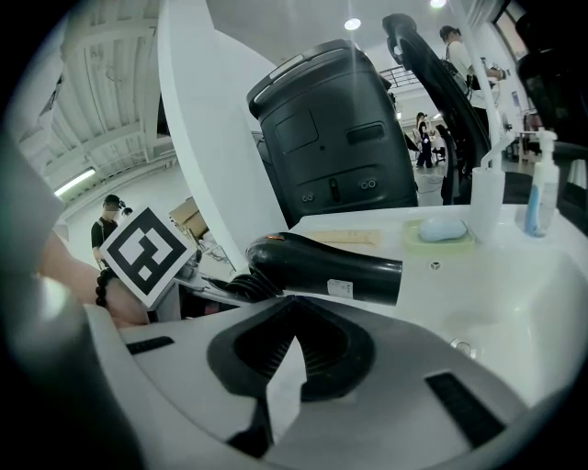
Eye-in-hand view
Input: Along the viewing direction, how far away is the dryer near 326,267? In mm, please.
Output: It's roughly 135 mm from the lens.
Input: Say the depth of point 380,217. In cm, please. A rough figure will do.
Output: 29 cm or so.
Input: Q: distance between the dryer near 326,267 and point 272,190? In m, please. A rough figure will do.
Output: Just about 0.48 m.
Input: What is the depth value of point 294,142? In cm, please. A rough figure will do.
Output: Depth: 48 cm.
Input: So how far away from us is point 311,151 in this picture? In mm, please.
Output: I'd estimate 462 mm.
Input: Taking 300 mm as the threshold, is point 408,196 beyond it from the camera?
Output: yes
